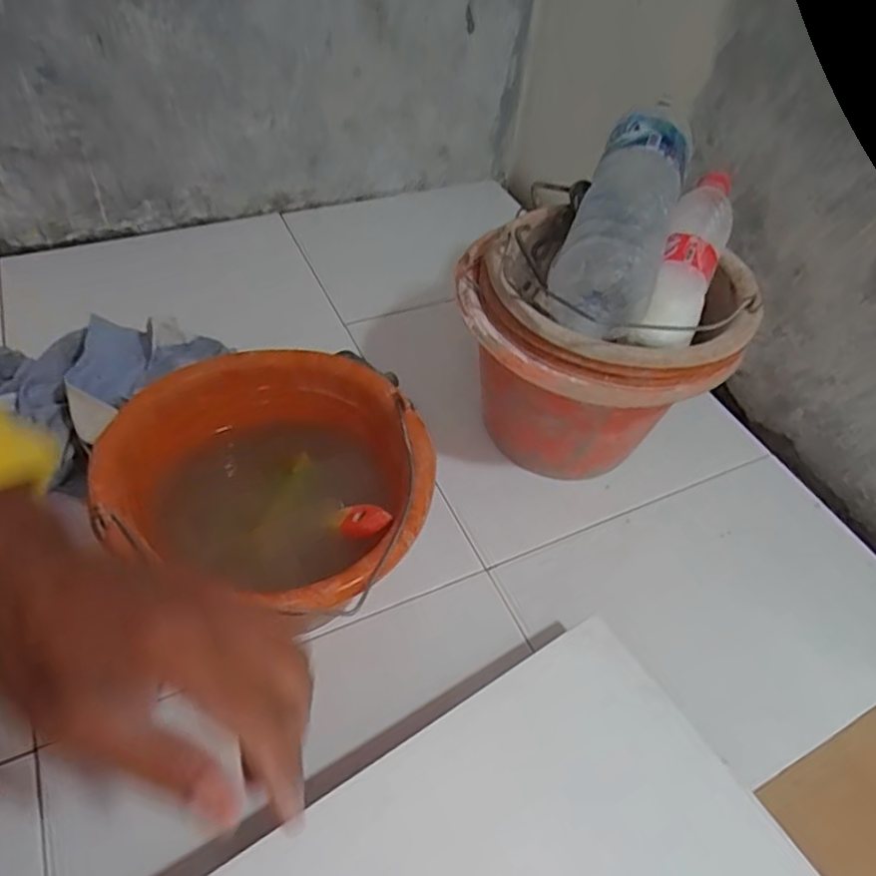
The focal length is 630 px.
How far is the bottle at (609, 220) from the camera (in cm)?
57.7
